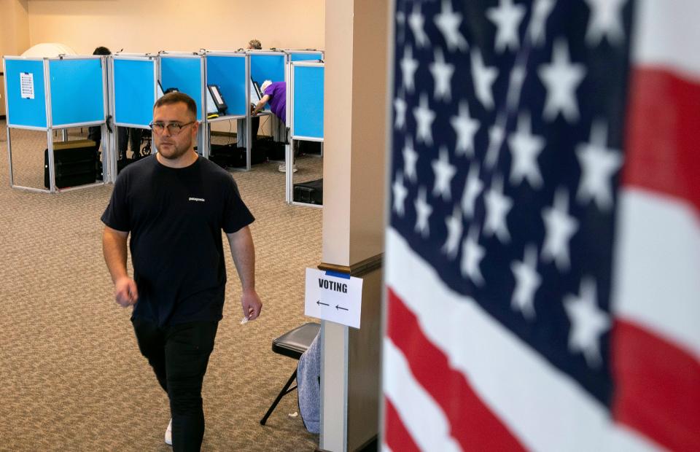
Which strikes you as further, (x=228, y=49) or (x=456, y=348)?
(x=228, y=49)

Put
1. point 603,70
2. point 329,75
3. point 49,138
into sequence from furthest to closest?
point 49,138 > point 329,75 > point 603,70

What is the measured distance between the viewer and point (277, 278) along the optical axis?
19.9ft

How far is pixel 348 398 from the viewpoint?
3.34 metres

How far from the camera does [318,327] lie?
12.8ft

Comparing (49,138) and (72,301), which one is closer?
(72,301)

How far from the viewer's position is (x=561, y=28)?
24.7 inches

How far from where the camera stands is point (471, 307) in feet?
2.71

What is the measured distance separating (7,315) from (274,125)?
27.5ft

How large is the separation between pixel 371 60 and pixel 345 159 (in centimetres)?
39

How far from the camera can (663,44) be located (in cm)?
53

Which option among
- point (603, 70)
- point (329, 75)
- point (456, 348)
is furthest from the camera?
point (329, 75)

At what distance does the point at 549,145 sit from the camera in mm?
651

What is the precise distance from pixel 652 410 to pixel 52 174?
9506mm

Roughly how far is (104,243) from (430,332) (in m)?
2.33

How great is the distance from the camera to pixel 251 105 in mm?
11367

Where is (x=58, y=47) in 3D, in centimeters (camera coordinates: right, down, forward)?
(-585, -358, 1612)

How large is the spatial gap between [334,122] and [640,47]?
2525 millimetres

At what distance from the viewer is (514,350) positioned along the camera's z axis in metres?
0.75

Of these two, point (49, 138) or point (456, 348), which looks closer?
point (456, 348)

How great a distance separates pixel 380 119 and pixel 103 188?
725cm

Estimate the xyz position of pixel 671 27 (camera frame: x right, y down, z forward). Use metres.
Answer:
(0.21, -0.13, 0.53)

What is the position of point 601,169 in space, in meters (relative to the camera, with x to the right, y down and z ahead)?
(0.19, -0.04, 0.59)
